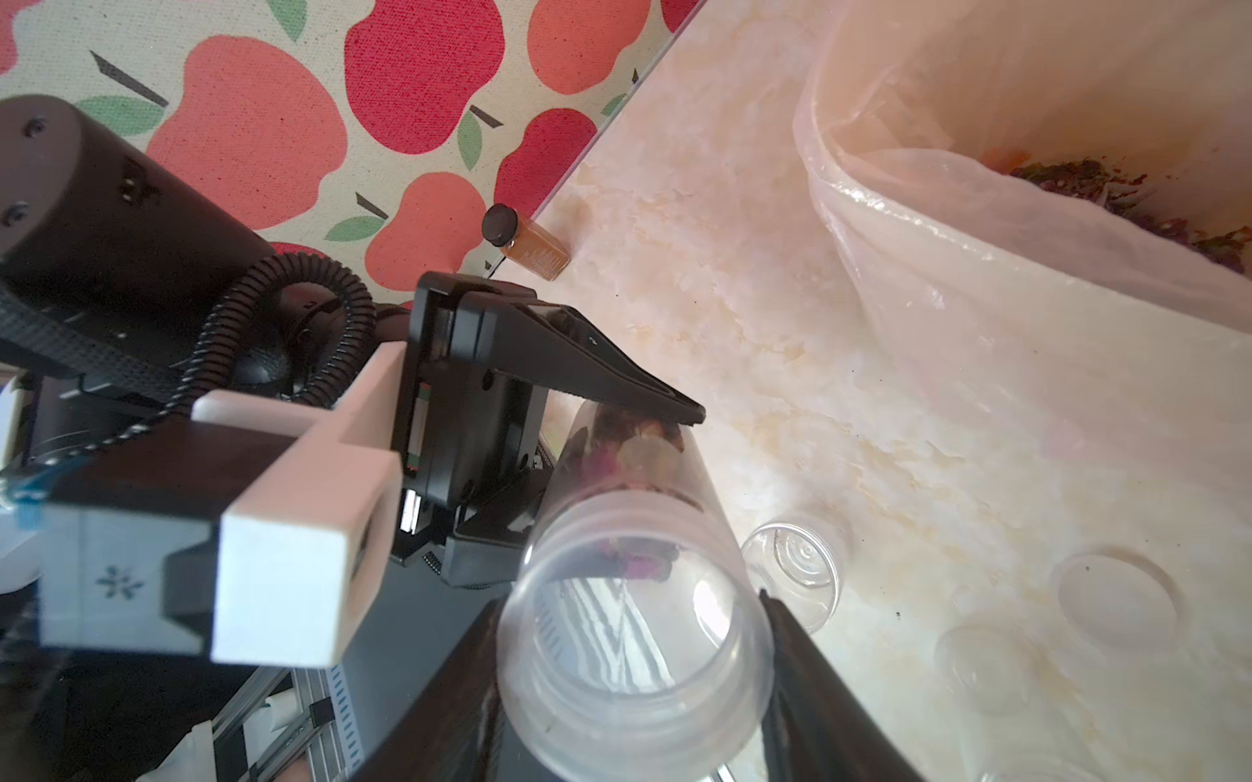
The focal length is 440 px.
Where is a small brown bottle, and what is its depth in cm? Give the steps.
Location: (510, 229)
Endpoints: (484, 215), (563, 268)
Span in the image = sqrt((563 - 484)^2 + (268 - 215)^2) = 95 px
Physical span: about 11.0 cm
Distance = focal length * physical span / span in the image = 440 * 11.0 / 95 = 50.9 cm
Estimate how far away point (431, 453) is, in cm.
14.9
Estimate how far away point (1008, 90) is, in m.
0.25
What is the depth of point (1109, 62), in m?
0.23
